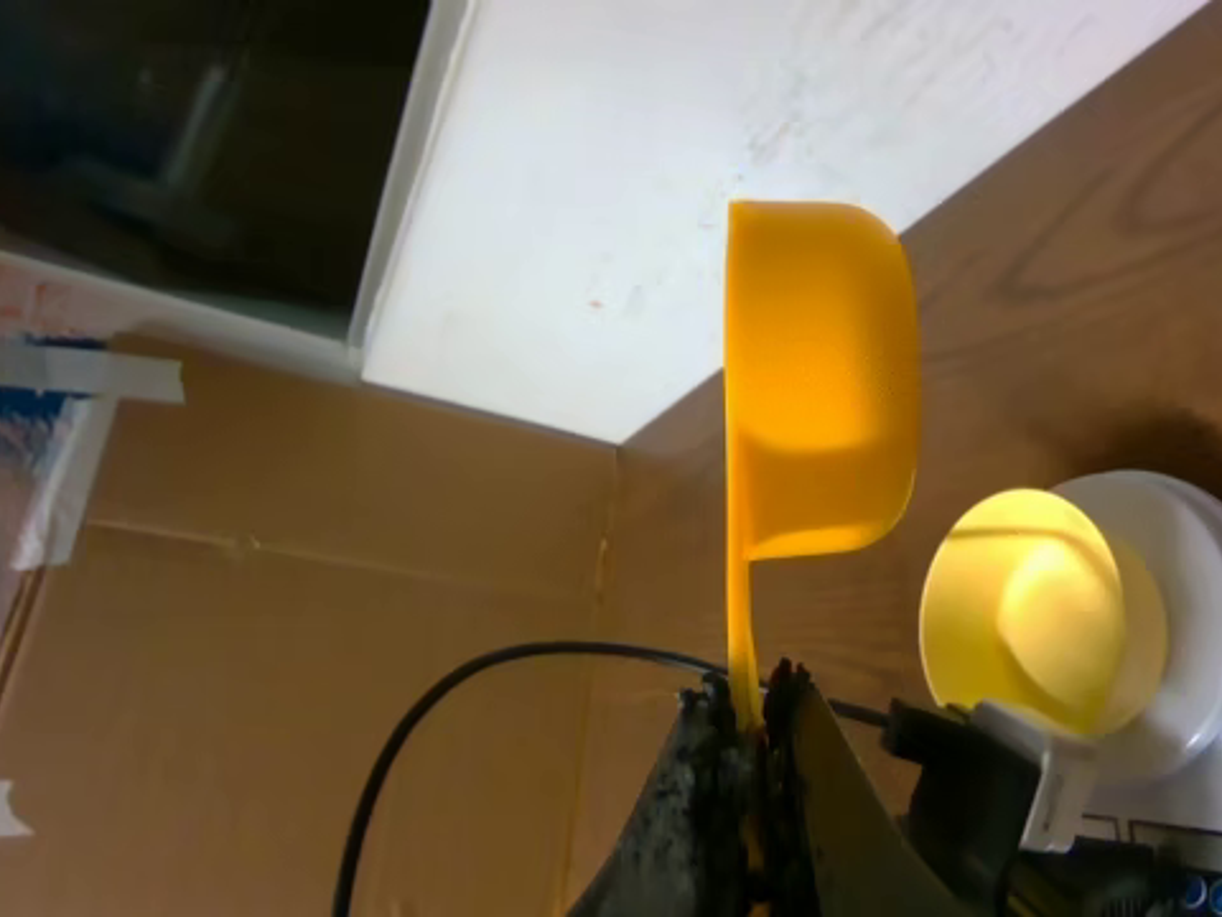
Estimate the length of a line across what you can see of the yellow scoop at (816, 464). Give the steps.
Real size ≈ 2.5 cm
Edges: (729, 464), (915, 464)
Apparent size = 915 − 729 = 186 px
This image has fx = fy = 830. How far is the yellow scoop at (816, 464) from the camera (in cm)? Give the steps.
Distance = focal length × real size / apparent size = 830 × 2.5 / 186 = 11.2 cm
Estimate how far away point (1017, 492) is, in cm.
37.8
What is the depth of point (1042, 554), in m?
0.406
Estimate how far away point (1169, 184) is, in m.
0.445
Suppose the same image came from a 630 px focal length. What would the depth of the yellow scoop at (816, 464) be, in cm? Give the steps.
Distance = focal length × real size / apparent size = 630 × 2.5 / 186 = 8.5 cm
